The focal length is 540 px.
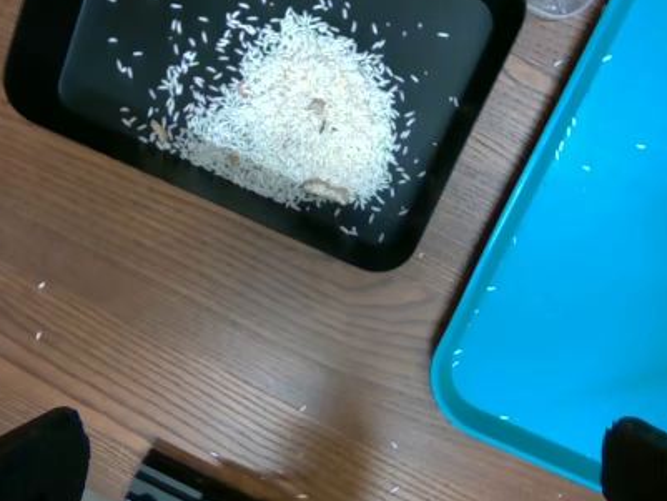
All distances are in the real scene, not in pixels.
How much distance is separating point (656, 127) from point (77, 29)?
1.220ft

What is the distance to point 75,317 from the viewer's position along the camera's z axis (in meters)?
0.393

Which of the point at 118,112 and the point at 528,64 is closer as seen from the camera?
the point at 528,64

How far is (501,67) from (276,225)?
17.1cm

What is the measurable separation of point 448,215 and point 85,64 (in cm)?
25.7

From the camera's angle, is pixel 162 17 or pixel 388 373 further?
pixel 388 373

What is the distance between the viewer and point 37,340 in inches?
15.74

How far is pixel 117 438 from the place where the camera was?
0.411 metres

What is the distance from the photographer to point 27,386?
408 millimetres

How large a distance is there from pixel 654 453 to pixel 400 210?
27.7 cm

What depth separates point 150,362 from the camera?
0.395 m

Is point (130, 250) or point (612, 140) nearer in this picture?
point (612, 140)

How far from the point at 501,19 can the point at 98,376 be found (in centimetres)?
36.8

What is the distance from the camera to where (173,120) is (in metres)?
0.355

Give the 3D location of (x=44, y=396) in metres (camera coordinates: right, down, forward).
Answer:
(-0.217, 0.110, 0.409)

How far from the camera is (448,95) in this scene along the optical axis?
0.335 meters

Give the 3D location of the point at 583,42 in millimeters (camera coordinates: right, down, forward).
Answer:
(152, -127, 323)

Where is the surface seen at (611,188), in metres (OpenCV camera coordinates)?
(0.176, -0.039, 0.336)

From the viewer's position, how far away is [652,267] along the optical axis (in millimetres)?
344

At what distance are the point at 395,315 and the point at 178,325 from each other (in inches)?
6.03

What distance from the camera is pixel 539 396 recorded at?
0.369 meters
